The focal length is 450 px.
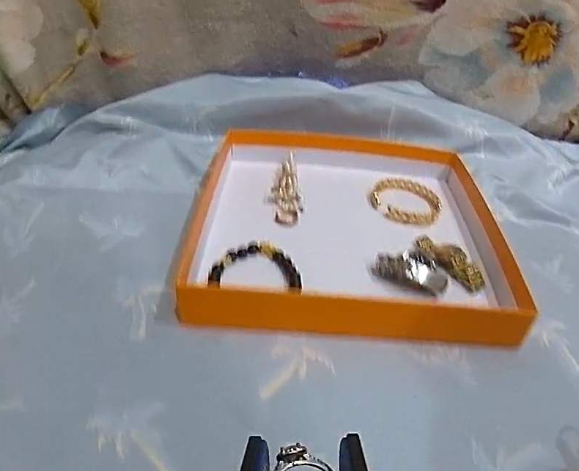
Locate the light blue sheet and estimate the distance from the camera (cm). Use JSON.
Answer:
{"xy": [9, 369], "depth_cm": 19.9}

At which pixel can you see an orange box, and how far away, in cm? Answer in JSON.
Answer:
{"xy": [346, 315], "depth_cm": 23.1}

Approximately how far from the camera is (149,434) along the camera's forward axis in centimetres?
17.9

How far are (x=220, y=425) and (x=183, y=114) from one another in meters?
0.322

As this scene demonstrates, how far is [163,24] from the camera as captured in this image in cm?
42.3

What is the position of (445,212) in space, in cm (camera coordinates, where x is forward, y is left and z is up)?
(35.8, -12.7, 2.2)

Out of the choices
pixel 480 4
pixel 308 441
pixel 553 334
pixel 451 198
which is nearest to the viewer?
pixel 308 441

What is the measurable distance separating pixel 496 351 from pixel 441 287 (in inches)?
2.10

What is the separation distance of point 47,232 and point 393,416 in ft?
0.875

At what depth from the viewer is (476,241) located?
320 mm

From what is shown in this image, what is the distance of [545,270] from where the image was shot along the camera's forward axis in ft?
1.044

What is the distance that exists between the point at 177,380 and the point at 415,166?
0.288 m

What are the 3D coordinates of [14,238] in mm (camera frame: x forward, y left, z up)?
(294, 205, 8)

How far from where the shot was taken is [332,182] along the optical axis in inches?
14.99

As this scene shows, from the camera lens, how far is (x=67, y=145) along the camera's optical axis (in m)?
0.416

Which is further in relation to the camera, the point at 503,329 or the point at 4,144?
the point at 4,144

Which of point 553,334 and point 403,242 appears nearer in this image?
point 553,334

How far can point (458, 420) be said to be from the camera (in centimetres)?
19.6

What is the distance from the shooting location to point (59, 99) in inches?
18.18
